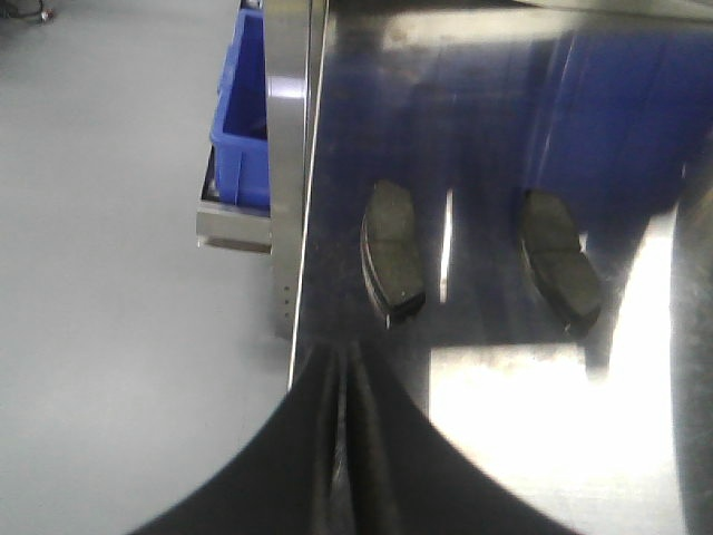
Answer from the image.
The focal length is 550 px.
The point at (237, 326) sits 116.3 cm from the camera.
The point at (458, 129) sits 43.5 cm from the camera.
The point at (184, 313) sits 117.0 cm from the camera.
The point at (60, 237) sits 125.0 cm from the camera.
The point at (269, 216) sits 90.5 cm from the camera.
The point at (198, 70) sits 163.2 cm from the camera.
